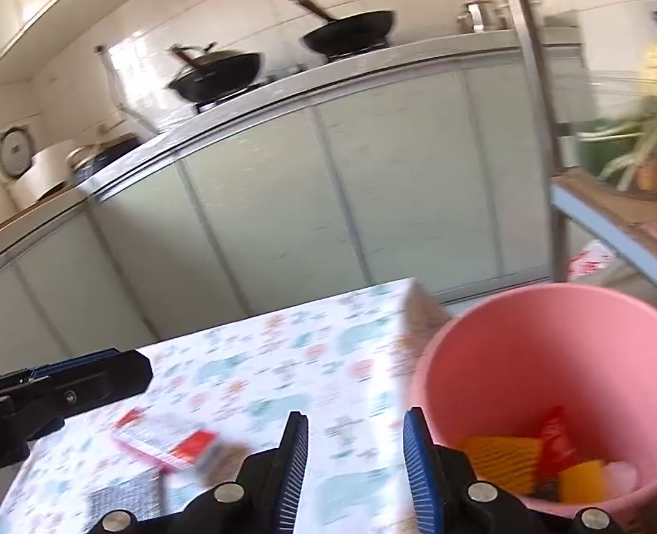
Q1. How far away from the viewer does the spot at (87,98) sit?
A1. The depth is 1429 mm.

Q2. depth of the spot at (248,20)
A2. It's 1298 mm away.

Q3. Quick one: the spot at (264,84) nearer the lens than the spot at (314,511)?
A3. No

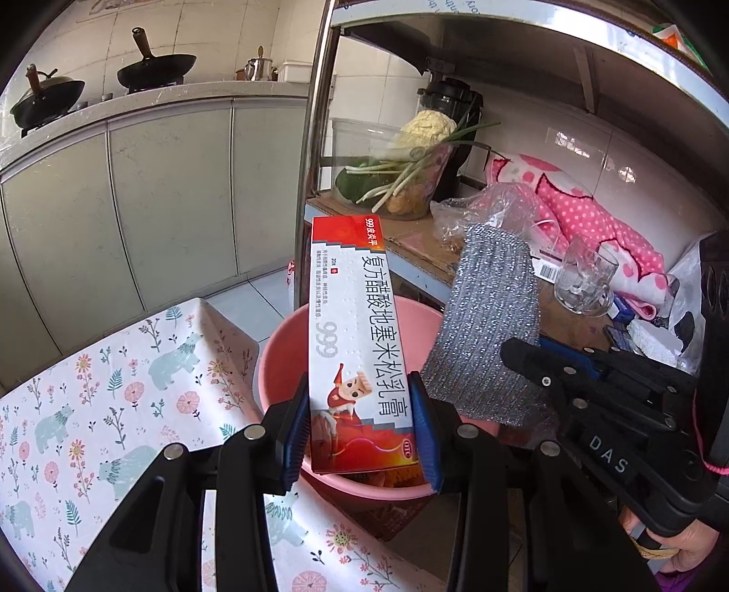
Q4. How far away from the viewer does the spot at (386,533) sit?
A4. The depth is 307 mm.

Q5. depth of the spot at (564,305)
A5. It's 322 mm away.

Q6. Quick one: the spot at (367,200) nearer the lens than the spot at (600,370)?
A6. No

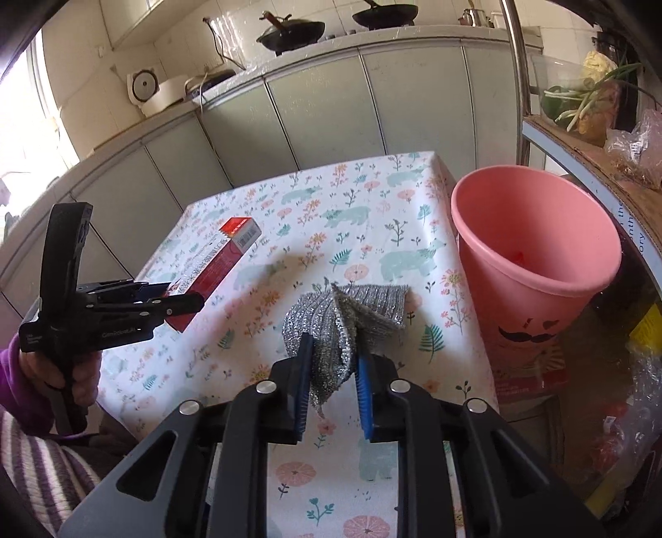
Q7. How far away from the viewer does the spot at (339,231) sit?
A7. The depth is 294 mm.

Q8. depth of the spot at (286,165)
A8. It's 1087 mm away.

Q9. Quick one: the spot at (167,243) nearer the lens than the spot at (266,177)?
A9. Yes

